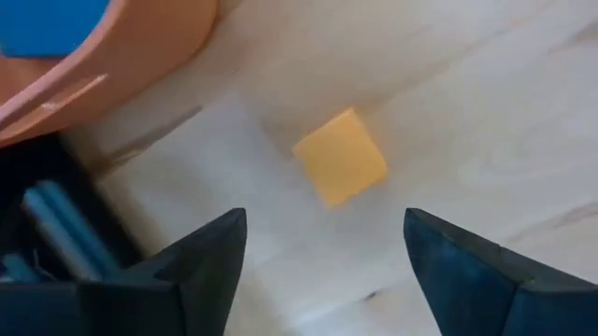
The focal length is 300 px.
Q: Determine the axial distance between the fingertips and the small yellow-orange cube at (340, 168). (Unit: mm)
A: 24mm.
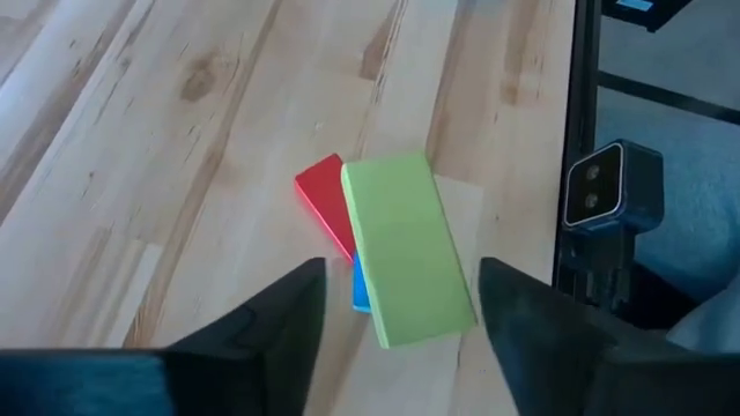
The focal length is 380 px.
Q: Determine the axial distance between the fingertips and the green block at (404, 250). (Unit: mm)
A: 10mm.
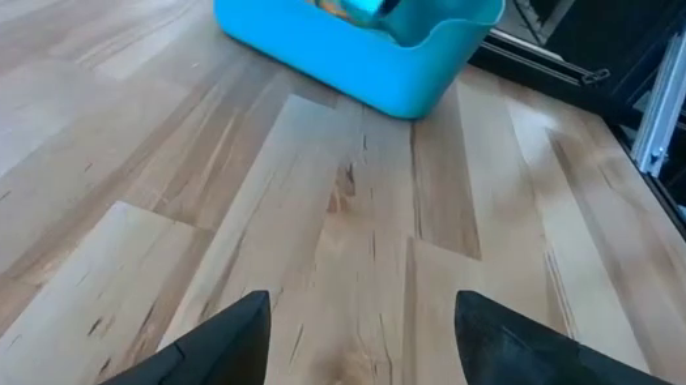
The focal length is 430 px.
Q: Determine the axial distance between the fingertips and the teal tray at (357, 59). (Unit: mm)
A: 205mm.
